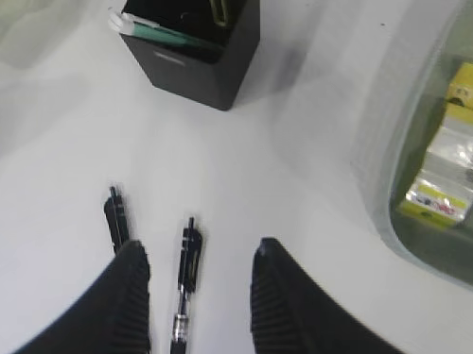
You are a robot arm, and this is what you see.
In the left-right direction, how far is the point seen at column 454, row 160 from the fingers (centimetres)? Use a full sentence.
Compared with the fingertips, the point seen at column 454, row 160 sits off to the side by 18.2cm to the right.
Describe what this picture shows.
A black gripper is over a white surface with dark pen-like objects lying on it, a black open box at the top and a see-through bin holding yellow and white items on the right.
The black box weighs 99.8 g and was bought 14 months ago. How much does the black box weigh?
99.8 g
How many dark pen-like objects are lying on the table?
Two
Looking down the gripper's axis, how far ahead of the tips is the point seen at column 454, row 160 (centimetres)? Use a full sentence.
Depth-wise, along the approach, the point seen at column 454, row 160 lies in front of the fingers by 18.8cm.
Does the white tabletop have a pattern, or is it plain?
The tabletop looks plain, with only soft shadows on it.
